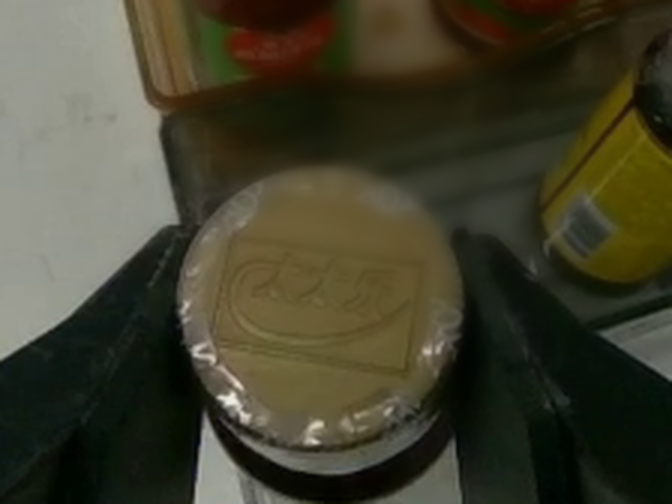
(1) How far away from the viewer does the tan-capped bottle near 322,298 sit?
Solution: 0.112 m
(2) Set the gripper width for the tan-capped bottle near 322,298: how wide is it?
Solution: 0.026 m
